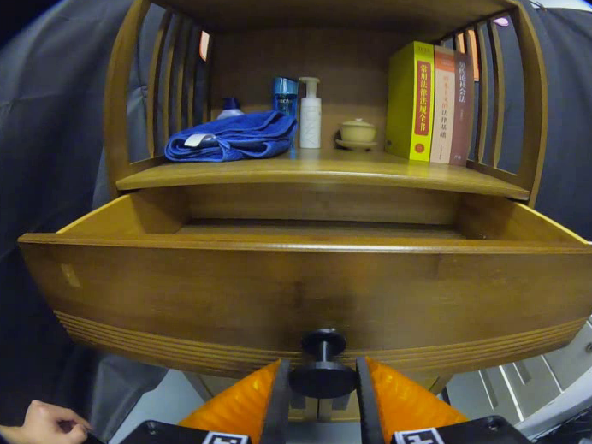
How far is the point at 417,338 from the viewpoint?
0.140 meters

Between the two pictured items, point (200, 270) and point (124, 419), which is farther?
point (124, 419)

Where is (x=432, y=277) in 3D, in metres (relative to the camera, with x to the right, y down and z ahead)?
(0.068, 0.031, 0.125)

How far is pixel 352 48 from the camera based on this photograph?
0.530m

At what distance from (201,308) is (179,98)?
479mm

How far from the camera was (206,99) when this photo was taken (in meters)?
0.572

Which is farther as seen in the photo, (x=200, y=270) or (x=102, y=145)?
(x=102, y=145)

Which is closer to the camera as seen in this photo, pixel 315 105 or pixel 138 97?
pixel 315 105

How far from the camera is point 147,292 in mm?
145

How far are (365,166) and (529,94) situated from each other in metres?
0.280

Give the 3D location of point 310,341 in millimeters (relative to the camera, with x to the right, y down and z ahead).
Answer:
(7, 74, 140)

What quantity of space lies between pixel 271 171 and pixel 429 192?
1.015ft

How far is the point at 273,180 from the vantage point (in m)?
0.300

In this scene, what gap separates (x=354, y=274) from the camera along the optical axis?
128mm

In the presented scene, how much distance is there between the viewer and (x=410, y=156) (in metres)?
0.464

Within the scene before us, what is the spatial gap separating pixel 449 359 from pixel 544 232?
0.224 m

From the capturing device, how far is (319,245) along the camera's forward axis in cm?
12.6
